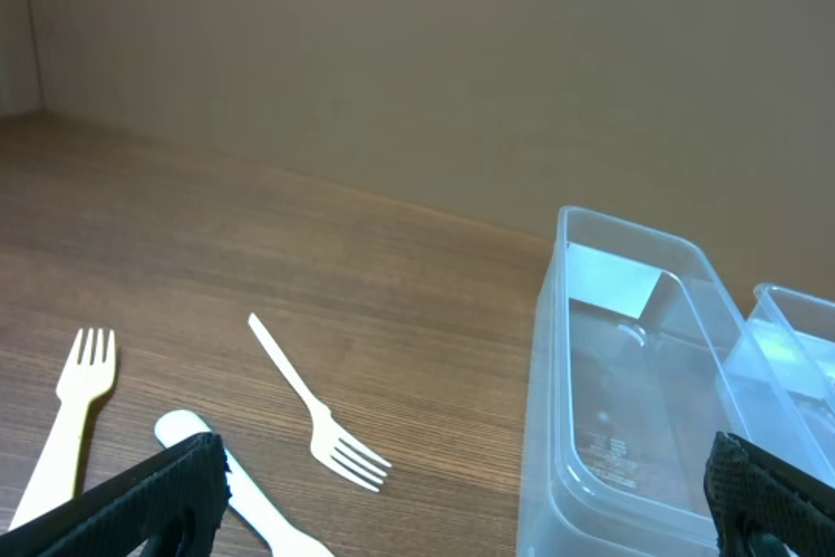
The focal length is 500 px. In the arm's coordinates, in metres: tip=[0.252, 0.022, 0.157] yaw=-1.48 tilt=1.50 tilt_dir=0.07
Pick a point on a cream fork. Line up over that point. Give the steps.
Cream fork: pixel (67, 418)
Spot straight below the gripper: below the image
Offset right in the image ≈ -0.176 m
Offset up in the image ≈ 0.126 m
Image right, in the arm's axes = (cos(yaw), sin(yaw)) = (cos(-1.48), sin(-1.48)) = (0.091, -0.996)
Image up, in the arm's axes = (-sin(yaw), cos(yaw)) = (0.996, 0.091)
Move = offset right × image right + offset up × image up = -0.176 × (0.091, -0.996) + 0.126 × (0.996, 0.091) = (0.109, 0.187) m
Target = tip + move = (0.252, 0.022) + (0.109, 0.187) = (0.361, 0.209) m
Length of the move = √(0.109² + 0.187²) = 0.216 m
Already lined up (within 0.02 m)? 0.216 ≥ 0.02, so no
